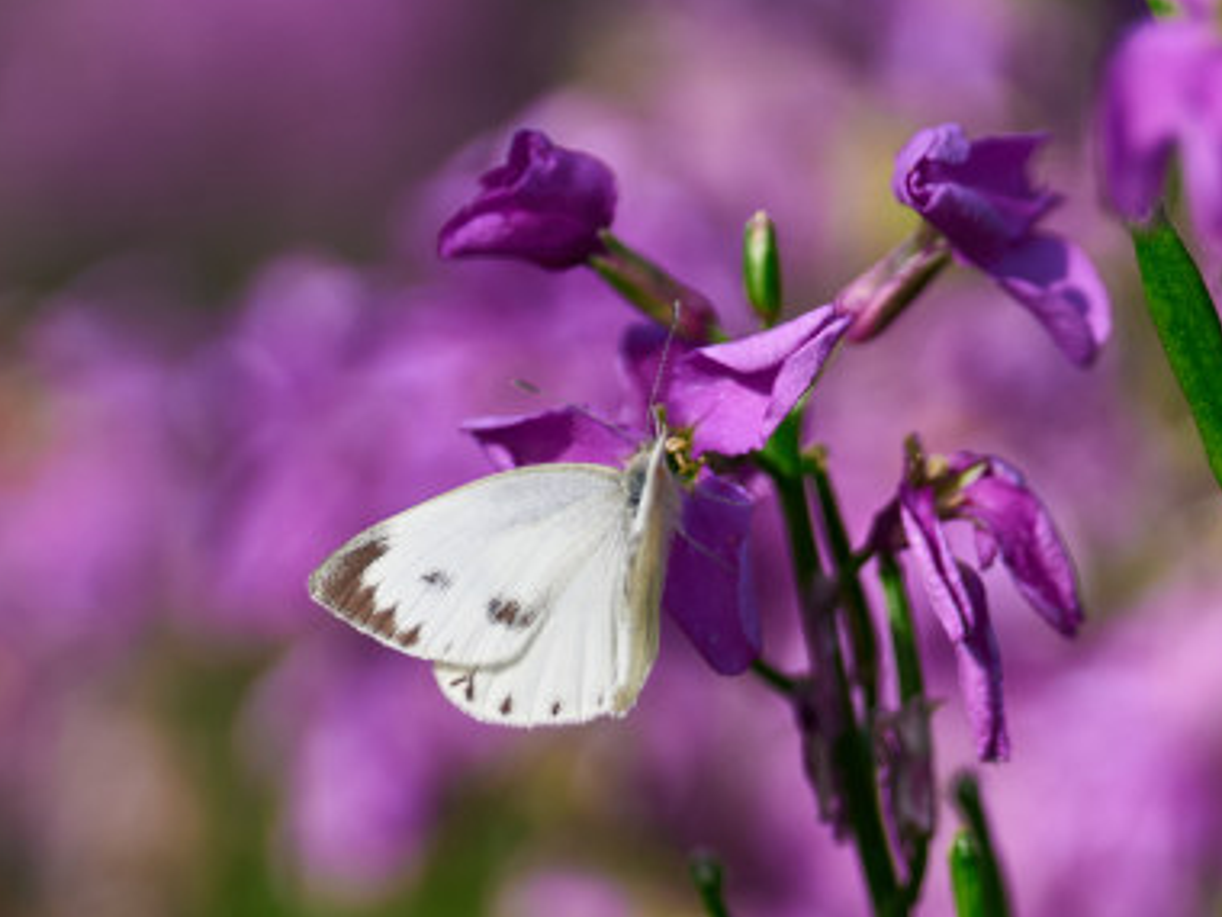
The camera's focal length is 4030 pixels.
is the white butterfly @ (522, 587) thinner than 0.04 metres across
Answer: yes
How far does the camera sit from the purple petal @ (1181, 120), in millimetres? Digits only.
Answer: 281
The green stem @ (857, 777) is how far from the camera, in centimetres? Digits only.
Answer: 33.3
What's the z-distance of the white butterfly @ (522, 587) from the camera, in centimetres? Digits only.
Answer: 33.3
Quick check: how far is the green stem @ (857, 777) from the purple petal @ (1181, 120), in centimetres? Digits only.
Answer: 7.2
